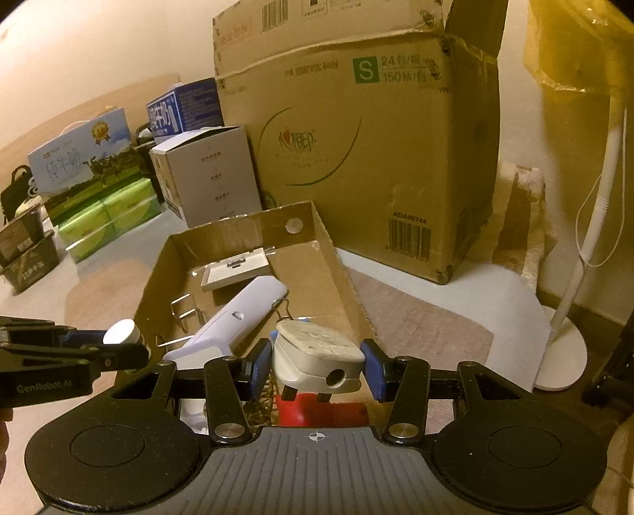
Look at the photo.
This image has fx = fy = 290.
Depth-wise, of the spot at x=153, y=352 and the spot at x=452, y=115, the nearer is the spot at x=452, y=115.
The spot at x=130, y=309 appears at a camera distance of 37.2 cm.
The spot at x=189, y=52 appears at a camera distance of 129.7 cm.
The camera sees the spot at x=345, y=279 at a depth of 27.4 cm.
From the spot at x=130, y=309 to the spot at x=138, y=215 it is 34.7 cm.
